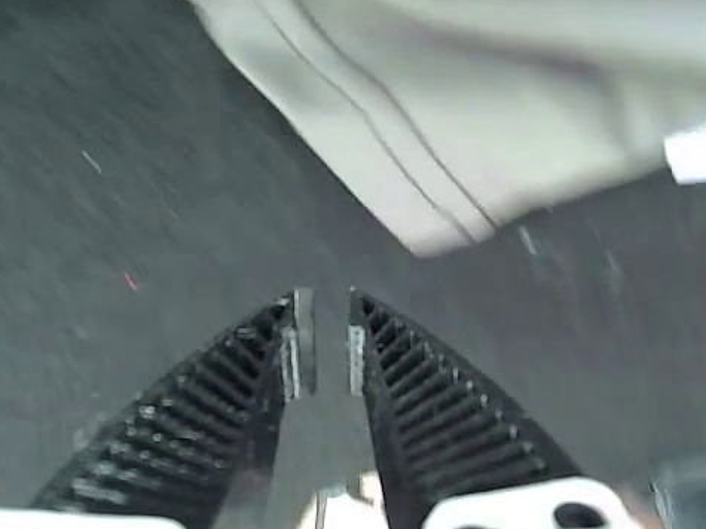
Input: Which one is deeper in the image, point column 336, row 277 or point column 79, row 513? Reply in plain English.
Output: Of point column 79, row 513 and point column 336, row 277, the one sitting further away is point column 336, row 277.
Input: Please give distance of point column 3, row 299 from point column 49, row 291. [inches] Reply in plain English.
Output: Straight-line distance, point column 3, row 299 to point column 49, row 291: 0.5 in.
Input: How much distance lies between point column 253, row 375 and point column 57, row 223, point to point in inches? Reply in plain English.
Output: The actual distance between point column 253, row 375 and point column 57, row 223 is close to 3.7 in.
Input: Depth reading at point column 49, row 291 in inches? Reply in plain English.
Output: The distance between the lens and point column 49, row 291 is 7.4 in.
